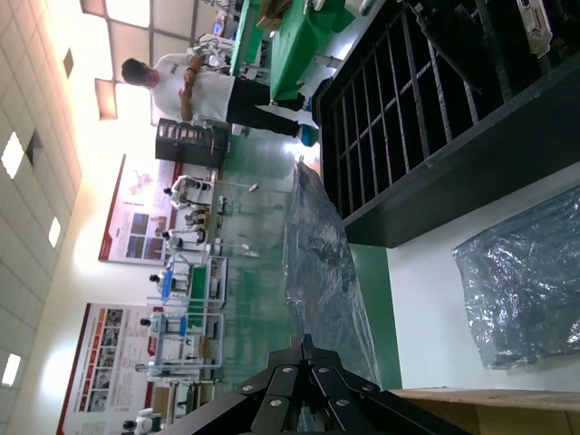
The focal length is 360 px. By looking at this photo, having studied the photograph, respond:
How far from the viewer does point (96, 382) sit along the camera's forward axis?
617.7 cm

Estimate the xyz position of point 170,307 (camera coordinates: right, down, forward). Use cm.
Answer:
(-212.7, 167.6, 646.6)

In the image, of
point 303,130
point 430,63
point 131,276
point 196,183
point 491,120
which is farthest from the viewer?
point 131,276

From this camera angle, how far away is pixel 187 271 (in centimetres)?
647.1

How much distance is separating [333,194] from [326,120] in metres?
0.167

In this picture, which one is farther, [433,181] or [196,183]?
[196,183]

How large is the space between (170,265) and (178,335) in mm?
1234

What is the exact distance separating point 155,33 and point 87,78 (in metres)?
1.674

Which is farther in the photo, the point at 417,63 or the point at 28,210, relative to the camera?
the point at 28,210

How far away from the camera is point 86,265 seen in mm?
6700

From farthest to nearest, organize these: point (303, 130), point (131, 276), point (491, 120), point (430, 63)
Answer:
point (131, 276)
point (303, 130)
point (430, 63)
point (491, 120)

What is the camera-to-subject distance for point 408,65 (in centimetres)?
54.6

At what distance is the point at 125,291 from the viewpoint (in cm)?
668.5

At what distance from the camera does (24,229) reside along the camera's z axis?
17.749 ft

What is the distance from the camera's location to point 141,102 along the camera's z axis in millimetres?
7868

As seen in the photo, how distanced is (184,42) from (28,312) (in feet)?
18.266

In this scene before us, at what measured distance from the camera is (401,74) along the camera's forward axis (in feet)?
1.786

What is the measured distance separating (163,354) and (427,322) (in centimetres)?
652.7

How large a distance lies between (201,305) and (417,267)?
240.89 inches

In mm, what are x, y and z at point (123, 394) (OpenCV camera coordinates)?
(-2892, 3158, 6214)

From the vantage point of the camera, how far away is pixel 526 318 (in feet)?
1.288

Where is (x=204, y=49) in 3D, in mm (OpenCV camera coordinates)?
(-1350, -2699, 5738)
